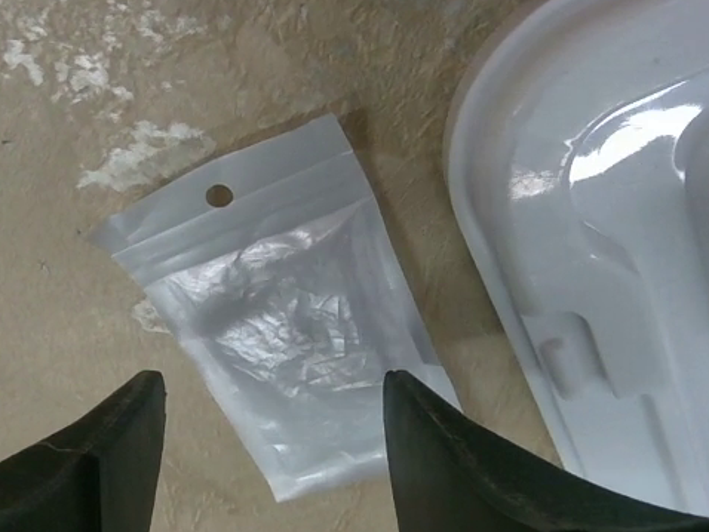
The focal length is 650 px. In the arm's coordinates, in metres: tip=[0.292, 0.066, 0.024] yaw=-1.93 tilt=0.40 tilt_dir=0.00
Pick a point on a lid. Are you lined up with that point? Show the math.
Lid: at (672, 180)
Going straight down, the gripper lands at: (280, 359)
Gap right in the picture ~ 0.073 m
Gap up in the picture ~ 0.052 m
Picture right, in the arm's axes = (cos(yaw), sin(yaw)) = (cos(-1.93), sin(-1.93)) = (-0.352, -0.936)
Picture up, in the arm's axes = (-sin(yaw), cos(yaw)) = (0.936, -0.352)
Move = gap right * picture right + gap up * picture up = 0.073 * (-0.352, -0.936) + 0.052 * (0.936, -0.352) = (0.023, -0.087) m
New position = tip + move = (0.292, 0.066) + (0.023, -0.087) = (0.315, -0.021) m
Length of the move = sqrt(0.023**2 + (-0.087)**2) = 0.090 m
Lined up (within 0.02 m)? 0.090 >= 0.02, so no
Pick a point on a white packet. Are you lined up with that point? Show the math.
White packet: at (266, 273)
Going straight down, the gripper lands at: (280, 359)
Gap right in the picture ~ -0.003 m
Gap up in the picture ~ 0.023 m
Picture right, in the arm's axes = (cos(yaw), sin(yaw)) = (cos(-1.93), sin(-1.93)) = (-0.352, -0.936)
Picture up, in the arm's axes = (-sin(yaw), cos(yaw)) = (0.936, -0.352)
Move = gap right * picture right + gap up * picture up = -0.003 * (-0.352, -0.936) + 0.023 * (0.936, -0.352) = (0.023, -0.005) m
New position = tip + move = (0.292, 0.066) + (0.023, -0.005) = (0.315, 0.061) m
Length of the move = sqrt(0.023**2 + (-0.005)**2) = 0.024 m
Lined up (within 0.02 m)? 0.024 >= 0.02, so no
